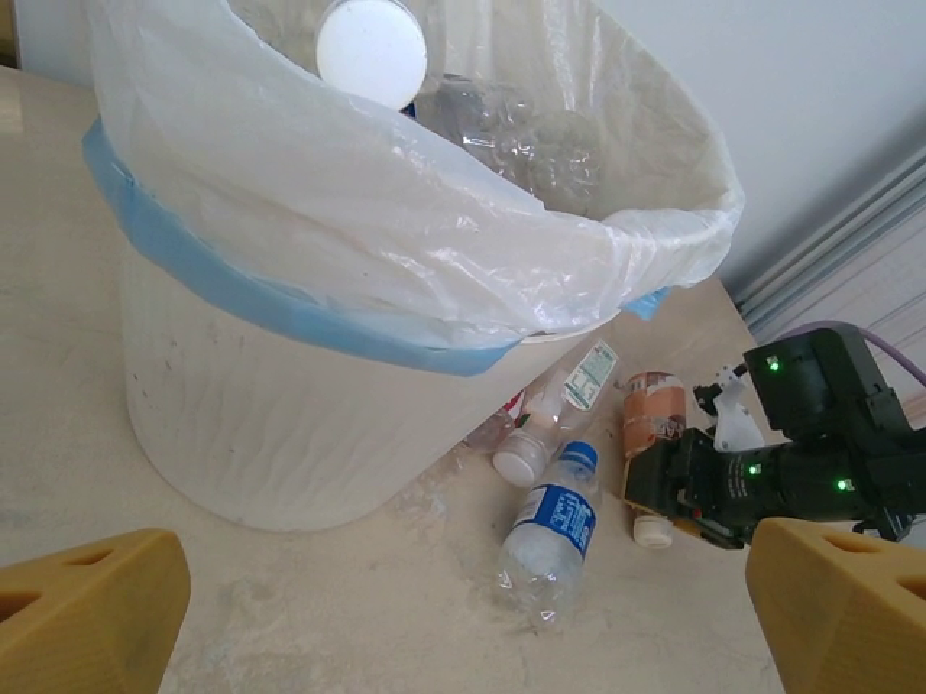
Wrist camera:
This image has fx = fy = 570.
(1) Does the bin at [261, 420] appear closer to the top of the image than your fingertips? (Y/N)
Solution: Y.
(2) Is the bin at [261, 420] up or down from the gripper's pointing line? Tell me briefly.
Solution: Shift down.
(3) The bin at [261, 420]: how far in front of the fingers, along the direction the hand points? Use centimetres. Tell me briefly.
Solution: The bin at [261, 420] is 13.3 cm ahead.
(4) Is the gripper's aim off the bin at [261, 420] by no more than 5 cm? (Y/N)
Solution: N
